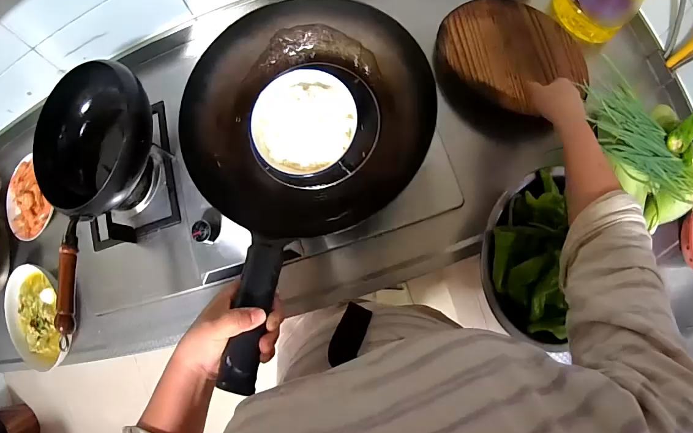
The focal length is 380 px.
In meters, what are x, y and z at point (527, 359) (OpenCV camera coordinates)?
(0.132, 0.109, 0.243)

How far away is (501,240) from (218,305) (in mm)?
356

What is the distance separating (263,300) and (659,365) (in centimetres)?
34.1

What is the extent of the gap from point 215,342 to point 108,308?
0.486 m

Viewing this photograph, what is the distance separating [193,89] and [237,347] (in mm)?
327

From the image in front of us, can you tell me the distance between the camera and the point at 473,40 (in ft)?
1.989

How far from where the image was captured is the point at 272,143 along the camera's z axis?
432 millimetres

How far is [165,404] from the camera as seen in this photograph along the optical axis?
1.069ft

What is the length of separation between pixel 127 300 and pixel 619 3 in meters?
1.144

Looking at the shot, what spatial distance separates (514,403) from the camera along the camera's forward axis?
208 millimetres

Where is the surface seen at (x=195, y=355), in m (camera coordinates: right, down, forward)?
(-0.151, 0.140, 0.337)

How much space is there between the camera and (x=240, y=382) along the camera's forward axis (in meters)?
0.310

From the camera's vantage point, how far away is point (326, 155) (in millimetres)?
431

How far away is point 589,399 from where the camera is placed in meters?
0.181

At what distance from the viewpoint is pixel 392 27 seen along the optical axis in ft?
1.429

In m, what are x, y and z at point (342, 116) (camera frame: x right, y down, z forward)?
(-0.005, -0.113, 0.420)

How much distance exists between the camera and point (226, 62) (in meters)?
0.476
